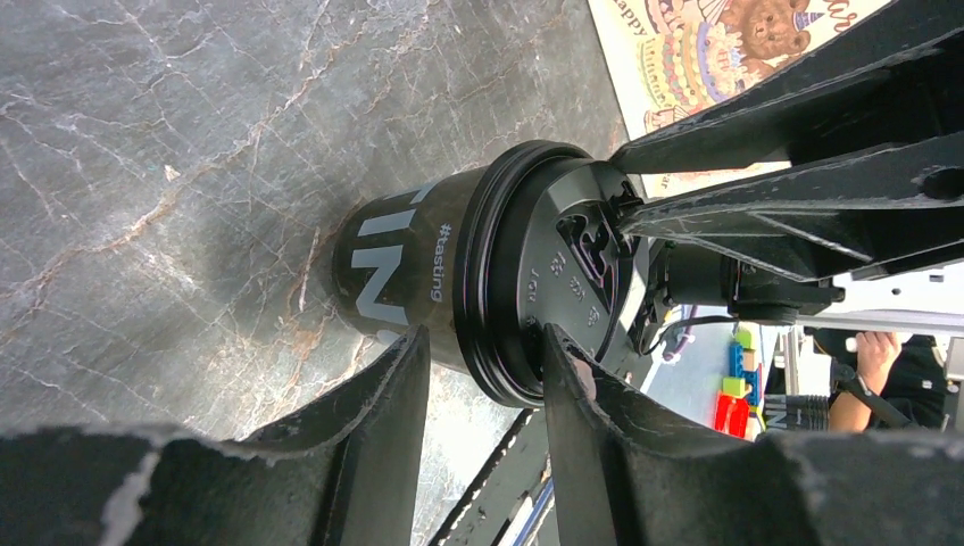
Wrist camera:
How close are the fingertips to the black cup at (483, 255), distance-wise?
Answer:
approx. 2.7 centimeters
